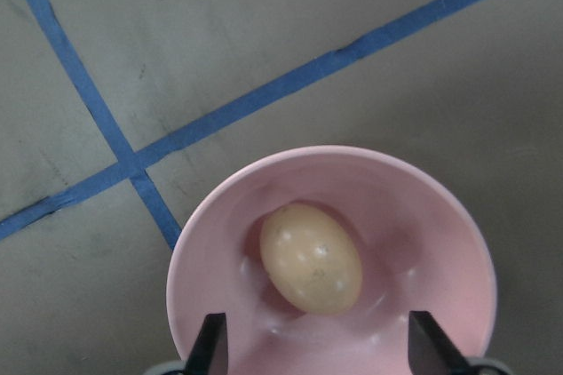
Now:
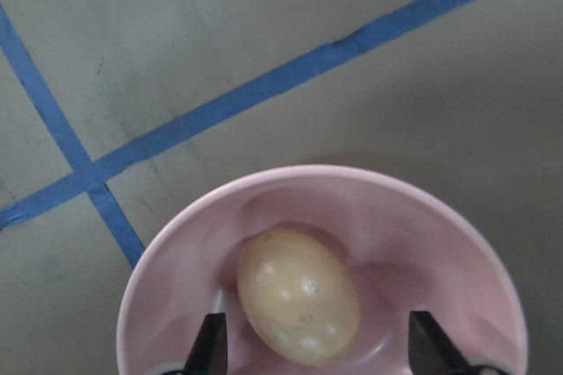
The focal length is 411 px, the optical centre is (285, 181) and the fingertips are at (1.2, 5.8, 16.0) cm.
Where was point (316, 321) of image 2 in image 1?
[327, 275]
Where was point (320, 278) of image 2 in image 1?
[329, 241]
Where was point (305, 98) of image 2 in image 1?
[313, 96]
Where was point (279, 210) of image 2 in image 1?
[294, 187]
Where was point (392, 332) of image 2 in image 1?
[391, 291]
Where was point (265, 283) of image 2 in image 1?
[284, 246]
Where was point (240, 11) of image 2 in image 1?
[259, 25]
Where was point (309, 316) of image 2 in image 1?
[321, 271]
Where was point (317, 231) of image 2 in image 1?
[326, 206]
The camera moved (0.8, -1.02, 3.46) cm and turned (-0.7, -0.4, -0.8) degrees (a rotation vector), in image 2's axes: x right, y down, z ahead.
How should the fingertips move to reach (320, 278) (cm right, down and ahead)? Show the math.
Same point in image 1: (329, 241)
Lens distortion: small
Corrected for the turn = (329, 241) rotated by (0.7, 0.4, 0.8) degrees = (331, 237)
Parallax in y = 237 - 278 = -41 px
Pixels from centre = 237 - 181 = 56 px
Depth = (focal length × move down - pixels from centre × move ahead) / parallax = (411 × (-1.02) - 56 × 3.46) / (-41) = (-419.22 - 193.76) / (-41) = -612.98 / (-41) = 15.0 cm
Right of the camera = (x - centre x) × depth / focal length = (320 - 285) × 15.0 / 411 = 1.3 cm
Down from the camera = (y - centre y) × depth / focal length = (278 - 181) × 15.0 / 411 = 3.5 cm
From the fingertips = (right, down, depth) - fingertips = (1.3, 3.5, 15.0) - (1.2, 5.8, 16.0) = (0.1, -2.3, -1.0) cm
Is that point where the fingertips would close? no
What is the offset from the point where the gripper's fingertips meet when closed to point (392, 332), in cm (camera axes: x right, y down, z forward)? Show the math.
Same point in image 1: (391, 291)
Lens distortion: small
Corrected for the turn = (391, 291) rotated by (0.7, 0.4, 0.8) degrees = (392, 287)
Parallax in y = 287 - 332 = -45 px
Pixels from centre = 287 - 181 = 106 px
Depth = (focal length × move down - pixels from centre × move ahead) / parallax = (411 × (-1.02) - 106 × 3.46) / (-45) = (-419.22 - 366.76) / (-45) = -785.98 / (-45) = 17.5 cm
Right of the camera = (x - centre x) × depth / focal length = (392 - 285) × 17.5 / 411 = 4.6 cm
Down from the camera = (y - centre y) × depth / focal length = (332 - 181) × 17.5 / 411 = 6.4 cm
From the fingertips = (right, down, depth) - fingertips = (4.6, 6.4, 17.5) - (1.2, 5.8, 16.0) = (3.4, 0.6, 1.5) cm
Is that point where the fingertips would close? maybe
